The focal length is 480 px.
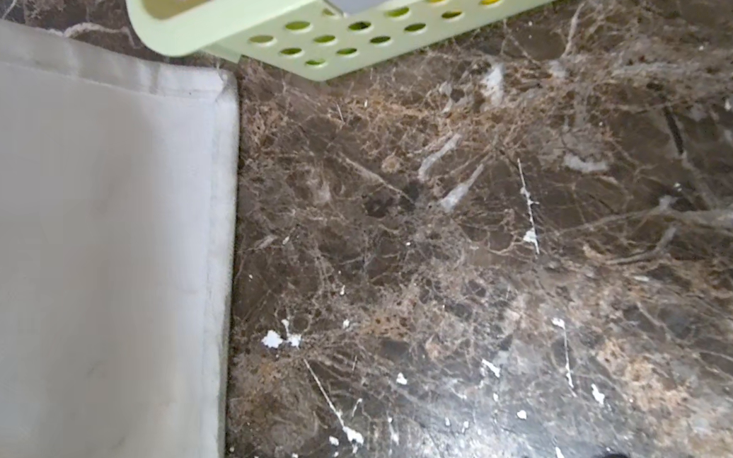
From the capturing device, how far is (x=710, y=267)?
145 millimetres

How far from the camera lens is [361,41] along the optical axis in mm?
178

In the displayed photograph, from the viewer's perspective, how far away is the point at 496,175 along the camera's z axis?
0.182m

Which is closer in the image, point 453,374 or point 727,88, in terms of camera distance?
point 727,88

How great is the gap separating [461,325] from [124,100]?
0.167 metres

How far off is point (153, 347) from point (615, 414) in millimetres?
190

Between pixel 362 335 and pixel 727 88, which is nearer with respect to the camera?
pixel 727 88

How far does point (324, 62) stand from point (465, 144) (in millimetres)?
65

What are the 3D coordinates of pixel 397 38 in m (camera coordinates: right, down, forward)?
(0.013, -0.068, 0.180)

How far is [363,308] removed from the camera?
0.212 metres

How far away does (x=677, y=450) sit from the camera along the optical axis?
15.1cm

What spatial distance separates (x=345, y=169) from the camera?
0.708ft

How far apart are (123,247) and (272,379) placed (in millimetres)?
83

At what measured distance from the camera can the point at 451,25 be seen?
174 mm

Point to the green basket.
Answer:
[431, 11]

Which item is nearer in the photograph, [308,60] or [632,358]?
[632,358]

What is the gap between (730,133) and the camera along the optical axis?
14.1 centimetres

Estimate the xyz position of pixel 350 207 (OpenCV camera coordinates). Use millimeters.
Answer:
(-5, -9, 215)
